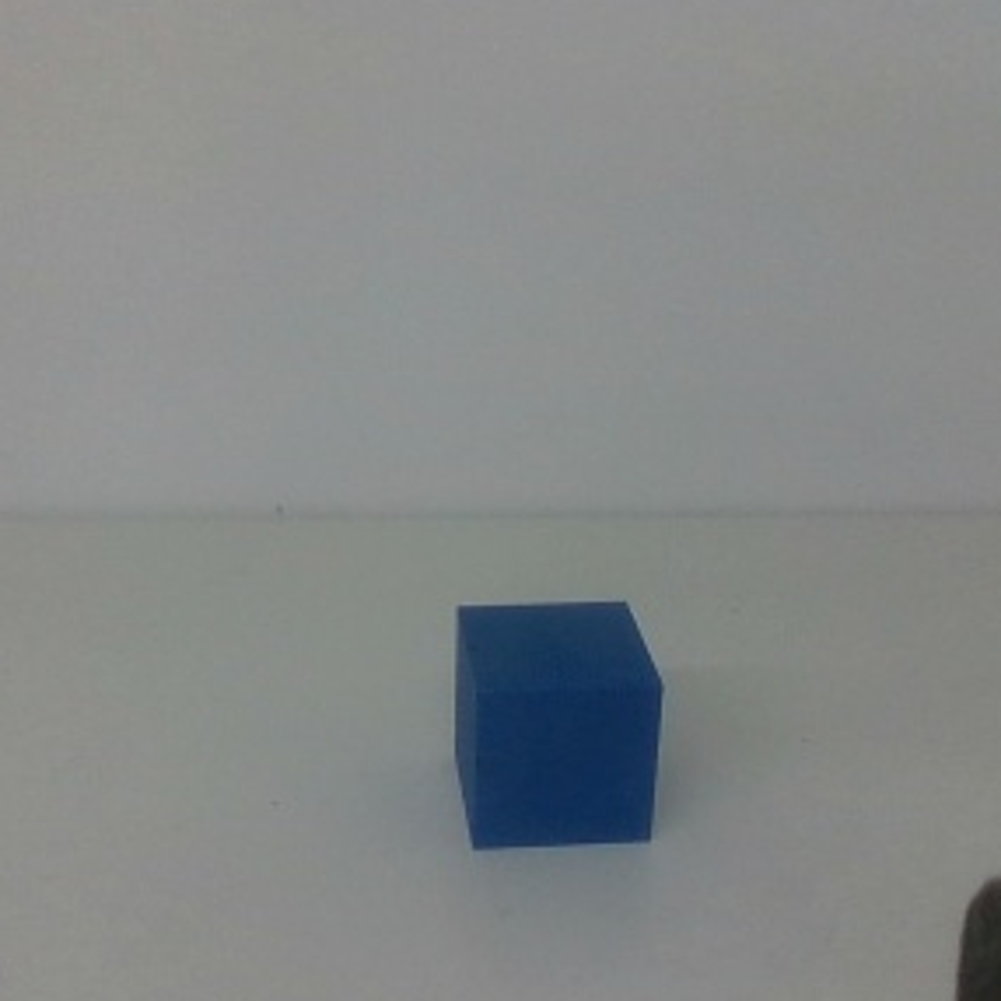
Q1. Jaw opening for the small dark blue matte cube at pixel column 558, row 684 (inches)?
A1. Probably around 2.1 inches.

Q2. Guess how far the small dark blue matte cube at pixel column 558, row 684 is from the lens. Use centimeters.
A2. Roughly 41.2 centimeters from the viewpoint.

